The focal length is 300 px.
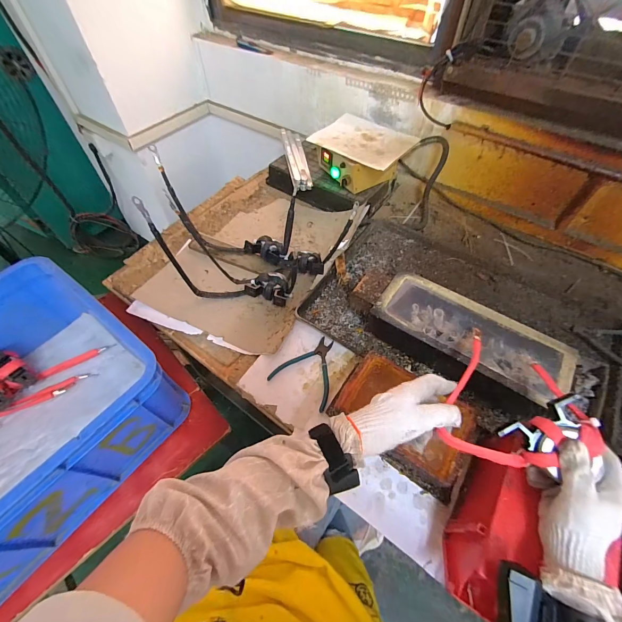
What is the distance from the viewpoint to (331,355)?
0.625 m

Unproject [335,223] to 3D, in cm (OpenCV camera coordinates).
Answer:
(7.1, -25.1, 87.1)

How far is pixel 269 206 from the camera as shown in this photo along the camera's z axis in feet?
3.097

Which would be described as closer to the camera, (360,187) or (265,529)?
(265,529)

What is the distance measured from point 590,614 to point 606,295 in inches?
28.15

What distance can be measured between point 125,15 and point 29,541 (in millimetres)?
1399

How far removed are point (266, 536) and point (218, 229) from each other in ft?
2.583

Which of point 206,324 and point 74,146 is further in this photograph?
point 74,146

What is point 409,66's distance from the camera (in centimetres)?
85.4

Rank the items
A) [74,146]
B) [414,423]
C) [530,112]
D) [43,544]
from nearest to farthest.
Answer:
[414,423] < [43,544] < [530,112] < [74,146]

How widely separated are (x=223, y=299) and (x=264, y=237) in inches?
7.57

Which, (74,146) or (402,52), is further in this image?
(74,146)

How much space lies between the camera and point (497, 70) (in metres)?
0.694

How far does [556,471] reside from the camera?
1.145ft

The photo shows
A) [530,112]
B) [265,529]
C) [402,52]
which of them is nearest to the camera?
[265,529]

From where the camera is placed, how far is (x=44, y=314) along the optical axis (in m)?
0.710

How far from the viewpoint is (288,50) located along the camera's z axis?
1027 mm

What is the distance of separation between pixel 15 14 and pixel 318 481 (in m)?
1.676

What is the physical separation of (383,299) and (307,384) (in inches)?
8.83

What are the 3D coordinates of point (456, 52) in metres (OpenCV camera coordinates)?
(0.337, -0.599, 0.707)

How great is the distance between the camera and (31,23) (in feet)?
3.321

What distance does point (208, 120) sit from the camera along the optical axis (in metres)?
1.372

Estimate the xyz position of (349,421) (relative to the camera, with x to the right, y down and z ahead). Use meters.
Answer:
(0.042, 0.120, 0.329)
